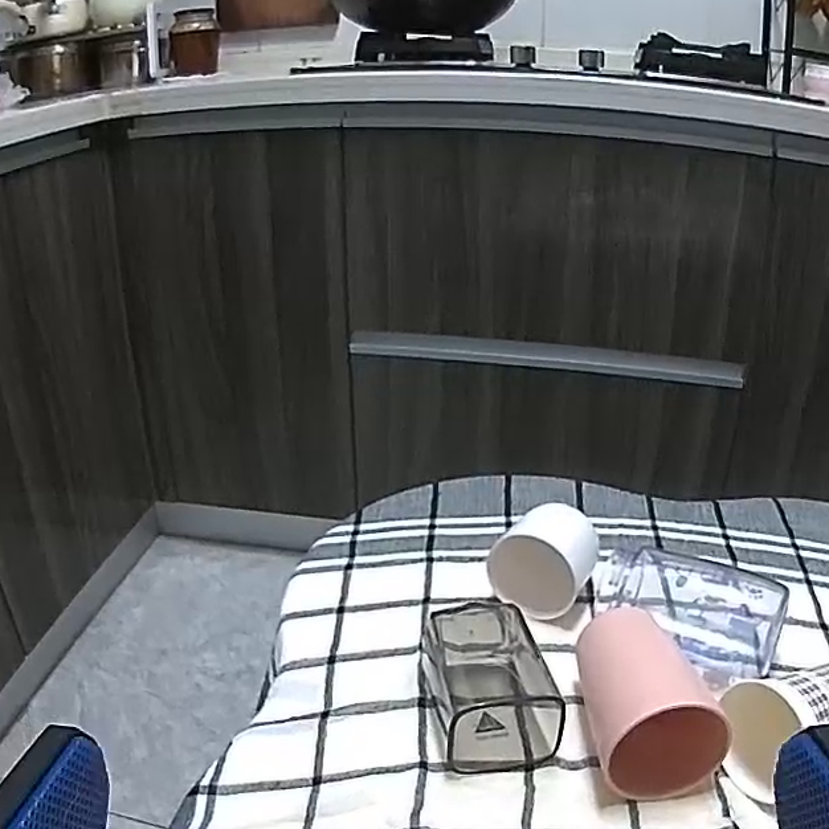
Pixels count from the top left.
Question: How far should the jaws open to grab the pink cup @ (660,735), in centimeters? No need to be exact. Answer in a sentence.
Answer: The breadth of the pink cup @ (660,735) is about 7 cm.

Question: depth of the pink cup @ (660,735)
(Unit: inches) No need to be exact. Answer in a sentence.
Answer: The pink cup @ (660,735) has a depth from the camera of 17 in.

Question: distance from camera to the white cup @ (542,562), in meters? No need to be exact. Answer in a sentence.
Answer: The white cup @ (542,562) has a depth from the camera of 0.56 m.

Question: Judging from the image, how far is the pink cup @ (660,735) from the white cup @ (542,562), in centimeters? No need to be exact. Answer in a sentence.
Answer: As the crow flies, the pink cup @ (660,735) to the white cup @ (542,562) is 16 cm.

